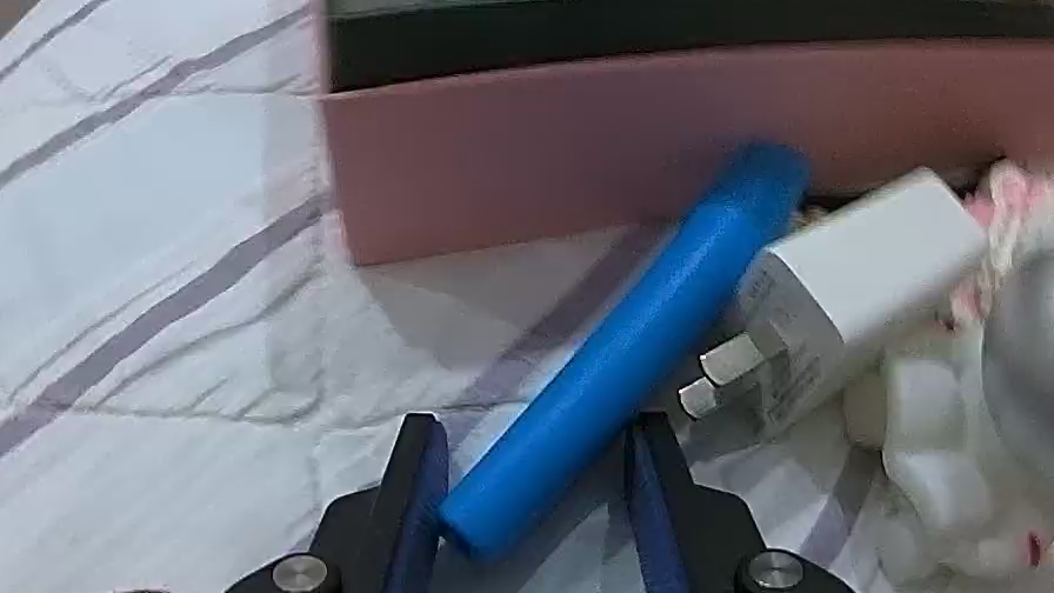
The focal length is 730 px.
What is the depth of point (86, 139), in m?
0.166
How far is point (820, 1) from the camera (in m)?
0.126
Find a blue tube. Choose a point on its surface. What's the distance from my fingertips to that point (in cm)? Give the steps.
Where the fingertips would meet: at (527, 436), depth: about 13.1 cm
Blue tube: at (686, 287), depth: about 12.2 cm
Forward = object depth - fingertip depth = 12.2 - 13.1 = -0.9 cm
Right of the fingertips: about 2.7 cm
Down from the fingertips: about -2.8 cm
Total distance = sqrt(forward^2 + right^2 + down^2) = sqrt((-0.9)^2 + 2.7^2 + (-2.8)^2) = 4.0 cm
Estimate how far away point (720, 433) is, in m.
0.128
